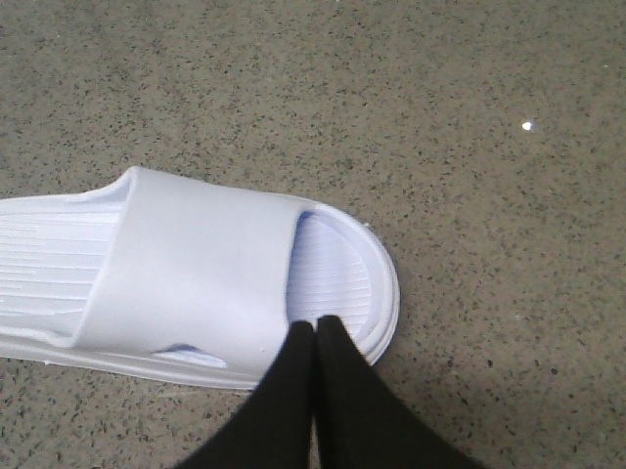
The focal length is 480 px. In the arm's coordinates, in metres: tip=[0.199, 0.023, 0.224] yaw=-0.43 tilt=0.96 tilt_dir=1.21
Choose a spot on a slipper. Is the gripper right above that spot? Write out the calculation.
Slipper: at (155, 276)
Where the gripper would land: (343, 438)
Offset right in the image ≈ -0.069 m
Offset up in the image ≈ 0.053 m
Image right, in the arm's axes = (cos(yaw), sin(yaw)) = (cos(-0.43), sin(-0.43)) = (0.909, -0.417)
Image up, in the arm's axes = (-sin(yaw), cos(yaw)) = (0.417, 0.909)
Move = offset right × image right + offset up × image up = -0.069 × (0.909, -0.417) + 0.053 × (0.417, 0.909) = (-0.041, 0.077) m
Goal = tip + move = (0.199, 0.023) + (-0.041, 0.077) = (0.158, 0.100) m
Distance to move = √((-0.041)² + 0.077²) = 0.087 m
Lined up (within 0.02 m)? 0.087 ≥ 0.02, so no
